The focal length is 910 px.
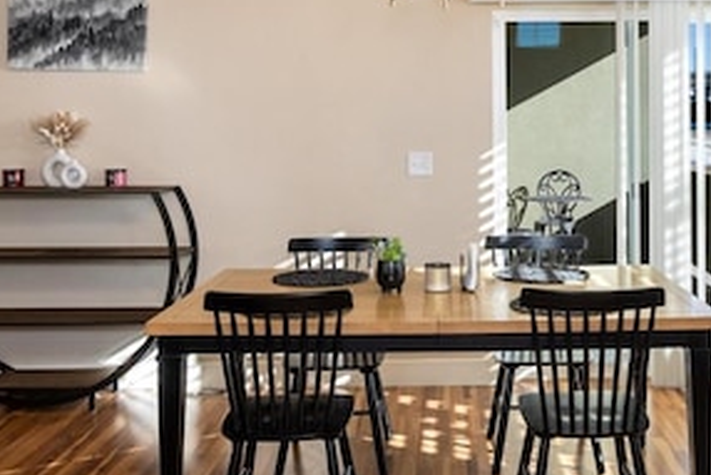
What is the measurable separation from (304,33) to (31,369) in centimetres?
228

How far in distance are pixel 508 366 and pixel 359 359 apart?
669mm

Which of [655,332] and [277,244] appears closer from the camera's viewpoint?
[655,332]

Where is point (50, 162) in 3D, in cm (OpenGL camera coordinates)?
(-156, 40, -490)

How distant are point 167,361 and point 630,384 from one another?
4.74ft

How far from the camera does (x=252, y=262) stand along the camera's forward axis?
501 cm

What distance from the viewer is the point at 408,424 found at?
4.33m

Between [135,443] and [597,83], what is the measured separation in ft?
9.48

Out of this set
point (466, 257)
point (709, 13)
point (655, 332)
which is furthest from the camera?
point (709, 13)

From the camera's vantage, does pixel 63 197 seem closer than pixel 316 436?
No

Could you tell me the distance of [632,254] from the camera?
467cm

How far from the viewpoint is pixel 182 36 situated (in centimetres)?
490

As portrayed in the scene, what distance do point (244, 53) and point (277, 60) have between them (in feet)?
0.58

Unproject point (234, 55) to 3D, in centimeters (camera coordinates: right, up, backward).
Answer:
(-64, 97, -489)

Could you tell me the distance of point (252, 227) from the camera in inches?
197

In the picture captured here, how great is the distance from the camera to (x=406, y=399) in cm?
475

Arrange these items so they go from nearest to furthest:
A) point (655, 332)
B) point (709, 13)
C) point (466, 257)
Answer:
point (655, 332) → point (466, 257) → point (709, 13)

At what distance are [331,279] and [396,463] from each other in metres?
0.82

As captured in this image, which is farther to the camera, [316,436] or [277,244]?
[277,244]

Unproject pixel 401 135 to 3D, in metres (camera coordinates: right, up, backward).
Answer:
(0.25, 0.55, -4.86)

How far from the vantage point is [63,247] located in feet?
16.6

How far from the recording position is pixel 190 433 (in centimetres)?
436

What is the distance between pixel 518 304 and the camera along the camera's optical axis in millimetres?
2825
